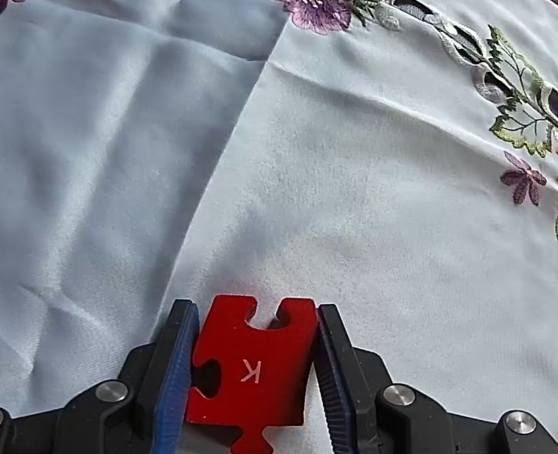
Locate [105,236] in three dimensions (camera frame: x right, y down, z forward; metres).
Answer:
(-0.054, 0.003, 0.122)

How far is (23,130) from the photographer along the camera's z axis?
0.415 feet

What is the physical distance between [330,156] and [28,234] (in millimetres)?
109

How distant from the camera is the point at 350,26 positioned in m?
0.183

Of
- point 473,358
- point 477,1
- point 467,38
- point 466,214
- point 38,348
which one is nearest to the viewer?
point 38,348

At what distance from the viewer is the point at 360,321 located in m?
0.132

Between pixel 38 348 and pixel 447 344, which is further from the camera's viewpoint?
pixel 447 344

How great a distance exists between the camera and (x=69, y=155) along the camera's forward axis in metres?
0.128

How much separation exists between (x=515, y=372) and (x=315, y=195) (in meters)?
0.106

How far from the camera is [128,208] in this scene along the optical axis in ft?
0.417

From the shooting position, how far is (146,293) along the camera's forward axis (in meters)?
0.119

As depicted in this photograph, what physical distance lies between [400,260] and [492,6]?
0.686 feet

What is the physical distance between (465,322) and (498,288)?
0.024 m

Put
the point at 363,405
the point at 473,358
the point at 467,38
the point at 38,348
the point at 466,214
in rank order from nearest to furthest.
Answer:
the point at 363,405
the point at 38,348
the point at 473,358
the point at 466,214
the point at 467,38

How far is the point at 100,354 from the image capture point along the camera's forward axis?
109 mm

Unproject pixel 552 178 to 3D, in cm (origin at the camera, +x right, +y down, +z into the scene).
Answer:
(14.2, -2.3, 17.9)

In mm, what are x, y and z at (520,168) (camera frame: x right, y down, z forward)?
(117, -26, 174)

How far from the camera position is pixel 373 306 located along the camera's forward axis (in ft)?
0.443

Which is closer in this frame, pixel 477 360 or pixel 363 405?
pixel 363 405

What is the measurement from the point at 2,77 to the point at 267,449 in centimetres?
16.4

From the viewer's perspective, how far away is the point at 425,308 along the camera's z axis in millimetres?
139

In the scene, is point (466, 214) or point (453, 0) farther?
point (453, 0)

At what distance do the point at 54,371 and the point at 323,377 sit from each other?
0.251 feet
